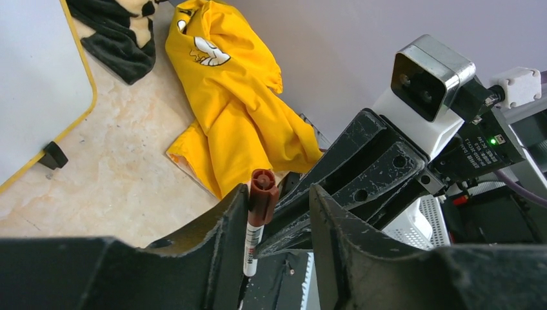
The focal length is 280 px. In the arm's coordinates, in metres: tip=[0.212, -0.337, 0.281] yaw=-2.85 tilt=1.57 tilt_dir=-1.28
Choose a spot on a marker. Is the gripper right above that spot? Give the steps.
Marker: pixel (264, 192)
Going straight down, the gripper lands at: (120, 291)
Offset right in the picture: about -0.018 m, after correcting for the viewing angle (in raw pixels, the point is right of the landing spot)
Offset up in the picture: about -0.014 m, after correcting for the viewing angle (in raw pixels, the point is above the landing spot)
Picture right, in the arm's axes = (cos(yaw), sin(yaw)) = (cos(-2.85), sin(-2.85)) = (-0.958, -0.287)
Picture up, in the arm's axes = (-sin(yaw), cos(yaw)) = (0.287, -0.958)
Move = offset right * picture right + offset up * picture up = -0.018 * (-0.958, -0.287) + (-0.014) * (0.287, -0.958) = (0.013, 0.019) m
Target = tip + move = (0.212, -0.337) + (0.013, 0.019) = (0.225, -0.318) m
Distance to move = sqrt(0.013^2 + 0.019^2) = 0.023 m
Lined up (within 0.02 m)? 0.023 >= 0.02, so no
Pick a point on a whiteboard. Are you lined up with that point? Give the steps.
Whiteboard: pixel (46, 84)
Going straight down, the gripper lands at: (120, 291)
Offset right in the picture: about -0.151 m
Offset up in the picture: about 0.153 m
Picture right, in the arm's axes = (cos(yaw), sin(yaw)) = (cos(-2.85), sin(-2.85)) = (-0.958, -0.287)
Picture up, in the arm's axes = (-sin(yaw), cos(yaw)) = (0.287, -0.958)
Move = offset right * picture right + offset up * picture up = -0.151 * (-0.958, -0.287) + 0.153 * (0.287, -0.958) = (0.189, -0.103) m
Target = tip + move = (0.212, -0.337) + (0.189, -0.103) = (0.401, -0.440) m
Distance to move = sqrt(0.189^2 + (-0.103)^2) = 0.215 m
Lined up (within 0.02 m)? 0.215 >= 0.02, so no
